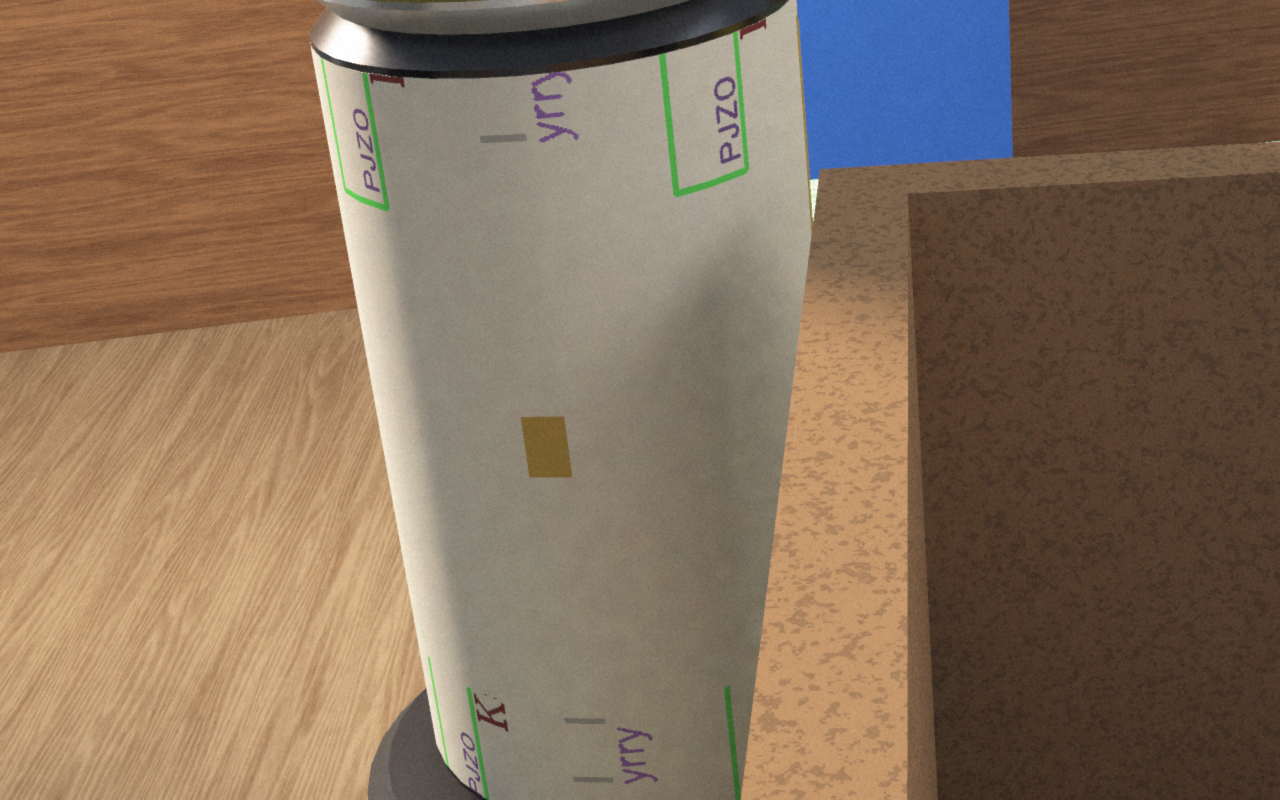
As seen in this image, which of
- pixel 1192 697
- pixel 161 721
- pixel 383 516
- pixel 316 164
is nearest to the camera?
pixel 1192 697

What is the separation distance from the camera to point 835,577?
6.09 inches

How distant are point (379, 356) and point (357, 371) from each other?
7.580 ft

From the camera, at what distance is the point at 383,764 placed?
313 millimetres

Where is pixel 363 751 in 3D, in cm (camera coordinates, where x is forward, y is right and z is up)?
(176.6, -25.1, -31.9)

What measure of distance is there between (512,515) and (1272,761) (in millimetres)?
107

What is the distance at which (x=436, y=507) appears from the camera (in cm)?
27.0

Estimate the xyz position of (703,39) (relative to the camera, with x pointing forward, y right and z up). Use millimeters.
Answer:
(240, 8, 44)

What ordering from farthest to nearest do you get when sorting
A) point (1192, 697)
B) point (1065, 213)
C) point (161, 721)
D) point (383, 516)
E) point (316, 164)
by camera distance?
point (316, 164) > point (383, 516) > point (161, 721) > point (1192, 697) > point (1065, 213)

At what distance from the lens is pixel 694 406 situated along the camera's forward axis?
0.843 feet

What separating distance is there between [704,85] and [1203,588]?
91mm

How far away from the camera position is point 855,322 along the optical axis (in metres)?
0.200

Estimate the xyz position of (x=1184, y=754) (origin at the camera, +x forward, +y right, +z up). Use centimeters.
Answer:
(26.3, 7.4, -4.8)

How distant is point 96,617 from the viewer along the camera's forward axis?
2.039 metres

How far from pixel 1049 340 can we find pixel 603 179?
58 mm

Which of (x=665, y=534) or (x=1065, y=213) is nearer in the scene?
(x=1065, y=213)

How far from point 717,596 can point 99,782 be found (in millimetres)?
1610

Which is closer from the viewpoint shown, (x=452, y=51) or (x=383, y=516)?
(x=452, y=51)

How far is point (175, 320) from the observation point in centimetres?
274.7

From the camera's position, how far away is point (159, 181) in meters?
2.661

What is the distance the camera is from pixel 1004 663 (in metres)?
0.260

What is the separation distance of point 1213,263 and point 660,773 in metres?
0.106
